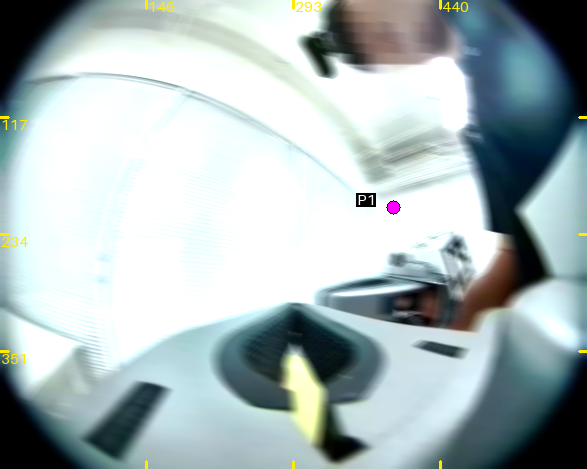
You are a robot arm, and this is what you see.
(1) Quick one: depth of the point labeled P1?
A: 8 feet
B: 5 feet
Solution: A
